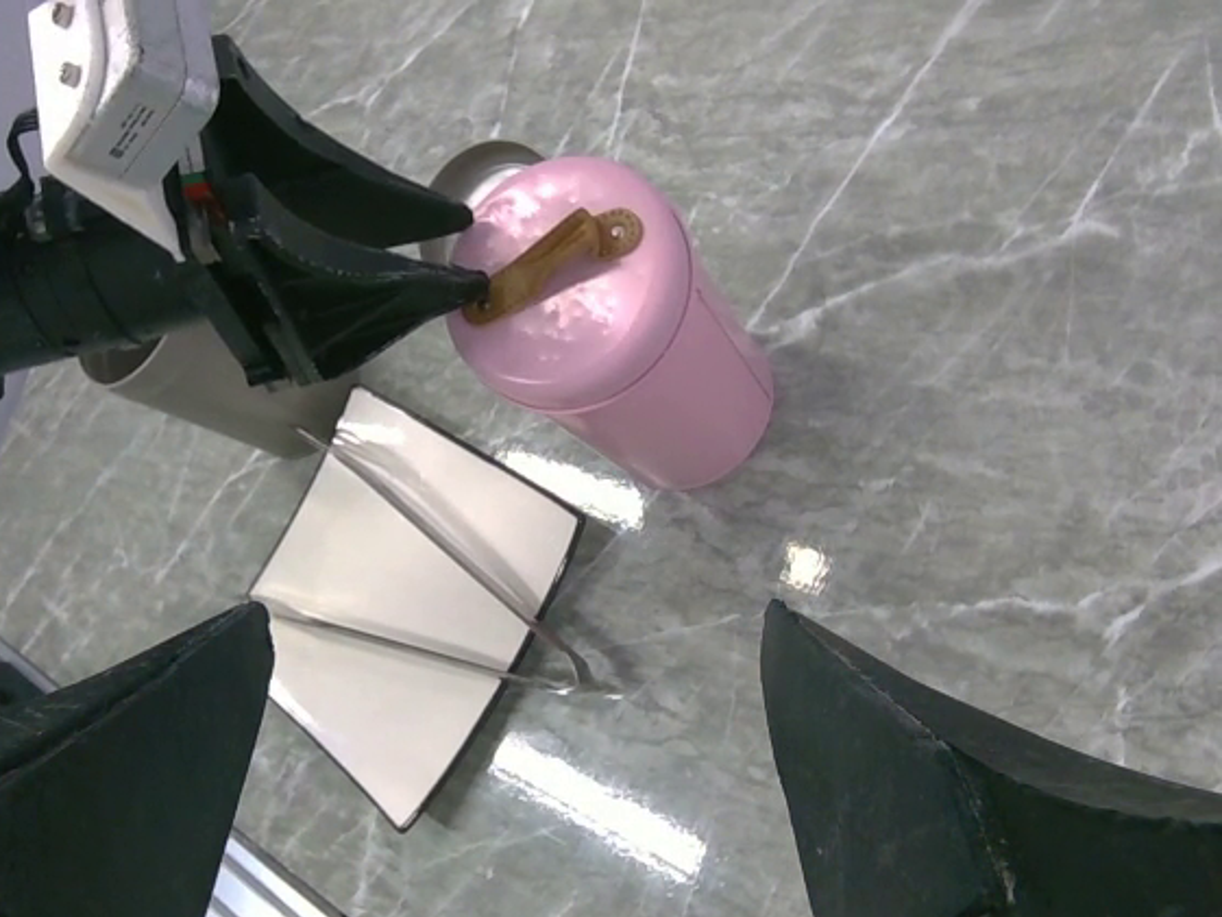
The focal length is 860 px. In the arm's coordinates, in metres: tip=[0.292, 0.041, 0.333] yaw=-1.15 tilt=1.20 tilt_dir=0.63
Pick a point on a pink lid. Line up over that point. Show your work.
Pink lid: pixel (580, 347)
Going straight down, the gripper lands at: (845, 714)
Gap right in the image ~ -0.064 m
Gap up in the image ~ 0.139 m
Image right, in the arm's axes = (cos(yaw), sin(yaw)) = (cos(-1.15), sin(-1.15)) = (0.408, -0.913)
Image up, in the arm's axes = (-sin(yaw), cos(yaw)) = (0.913, 0.408)
Move = gap right * image right + gap up * image up = -0.064 * (0.408, -0.913) + 0.139 * (0.913, 0.408) = (0.101, 0.115) m
Target = tip + move = (0.292, 0.041) + (0.101, 0.115) = (0.393, 0.156) m
Distance to move = sqrt(0.101**2 + 0.115**2) = 0.153 m
Lined up already (within 0.02 m)? 0.153 >= 0.02, so no
